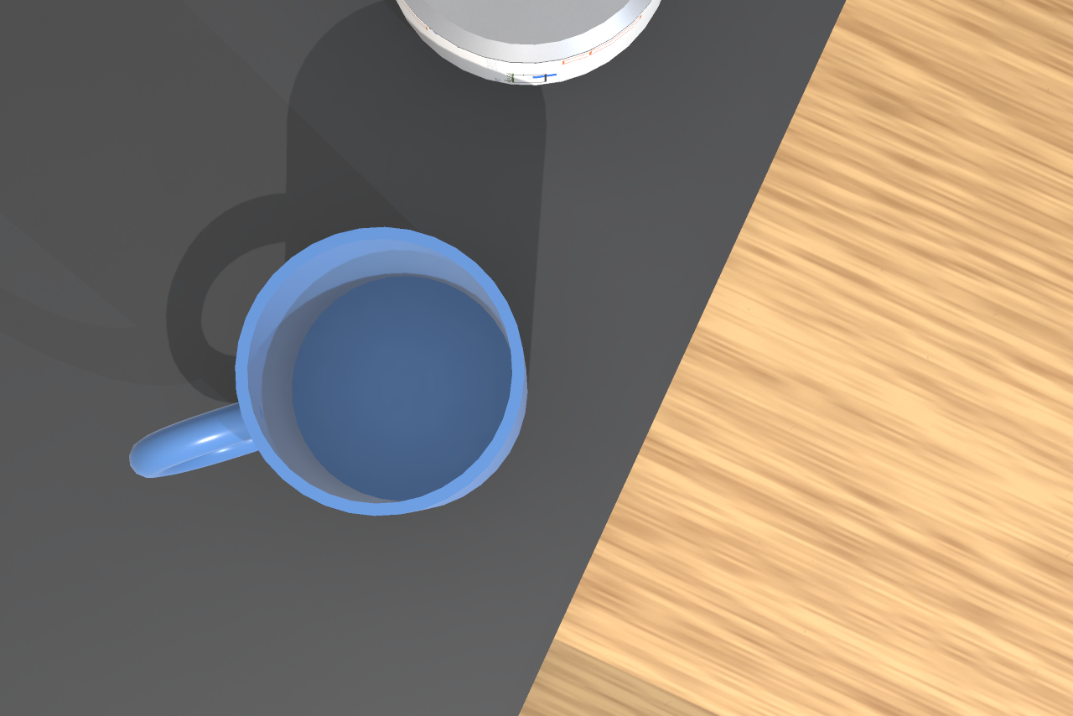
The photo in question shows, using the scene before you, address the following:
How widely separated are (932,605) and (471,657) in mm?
494

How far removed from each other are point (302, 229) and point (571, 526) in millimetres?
117

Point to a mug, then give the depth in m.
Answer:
[366, 378], 0.496 m

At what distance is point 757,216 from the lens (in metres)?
0.943

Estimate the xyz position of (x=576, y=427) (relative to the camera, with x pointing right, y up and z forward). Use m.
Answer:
(0.012, -0.020, 0.498)

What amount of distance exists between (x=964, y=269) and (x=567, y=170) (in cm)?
49.2

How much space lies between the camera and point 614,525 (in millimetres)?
931

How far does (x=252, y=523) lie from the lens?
1.629 feet

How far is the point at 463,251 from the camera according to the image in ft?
1.648

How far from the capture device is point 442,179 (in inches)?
19.84

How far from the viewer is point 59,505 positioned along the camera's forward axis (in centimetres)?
49.7

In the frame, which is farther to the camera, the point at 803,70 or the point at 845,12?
the point at 845,12

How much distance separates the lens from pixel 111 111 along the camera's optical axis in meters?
0.506

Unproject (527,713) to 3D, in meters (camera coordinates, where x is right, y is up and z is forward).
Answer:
(-0.005, -0.191, 0.924)

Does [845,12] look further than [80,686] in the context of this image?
Yes

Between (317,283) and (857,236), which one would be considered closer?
(317,283)

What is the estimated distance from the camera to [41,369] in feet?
1.641

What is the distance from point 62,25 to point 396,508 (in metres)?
0.194
